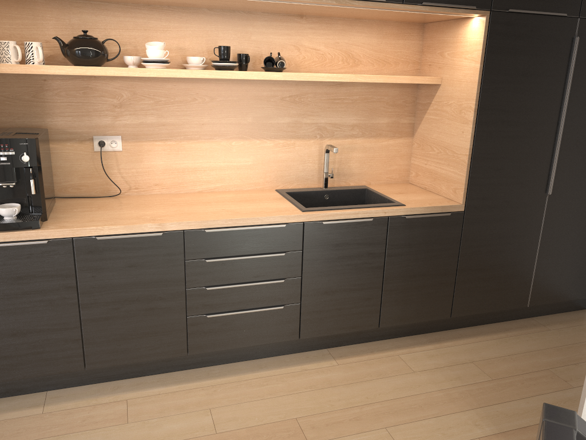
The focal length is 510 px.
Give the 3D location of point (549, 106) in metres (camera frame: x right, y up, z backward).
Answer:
(1.49, 0.66, -2.96)

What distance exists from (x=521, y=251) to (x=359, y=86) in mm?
1450

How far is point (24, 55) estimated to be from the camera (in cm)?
256

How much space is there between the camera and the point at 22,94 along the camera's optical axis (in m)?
2.61

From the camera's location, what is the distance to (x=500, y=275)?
320cm

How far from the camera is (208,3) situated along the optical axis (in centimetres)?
253

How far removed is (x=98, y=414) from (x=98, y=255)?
0.74 m

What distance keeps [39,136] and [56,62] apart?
503 mm

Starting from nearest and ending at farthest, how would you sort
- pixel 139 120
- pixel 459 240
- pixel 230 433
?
1. pixel 230 433
2. pixel 139 120
3. pixel 459 240

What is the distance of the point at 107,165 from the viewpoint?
2.84 metres

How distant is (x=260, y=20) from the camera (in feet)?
9.46

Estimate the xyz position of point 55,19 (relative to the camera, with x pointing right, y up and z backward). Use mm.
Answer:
(-1199, 1011, -2565)

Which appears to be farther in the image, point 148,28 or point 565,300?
point 565,300

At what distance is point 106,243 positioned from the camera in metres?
2.37

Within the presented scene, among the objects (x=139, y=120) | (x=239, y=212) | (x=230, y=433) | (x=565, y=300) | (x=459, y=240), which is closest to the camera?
(x=230, y=433)

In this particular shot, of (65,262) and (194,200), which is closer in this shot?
(65,262)

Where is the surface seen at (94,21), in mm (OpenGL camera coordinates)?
(-1027, 1024, -2620)

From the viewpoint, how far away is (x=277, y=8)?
2.68m

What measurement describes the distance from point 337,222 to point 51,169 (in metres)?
1.53

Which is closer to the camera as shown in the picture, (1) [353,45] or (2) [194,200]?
(2) [194,200]

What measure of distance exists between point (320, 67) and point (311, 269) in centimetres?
123

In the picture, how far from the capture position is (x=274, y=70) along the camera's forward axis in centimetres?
280

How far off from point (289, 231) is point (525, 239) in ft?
5.17
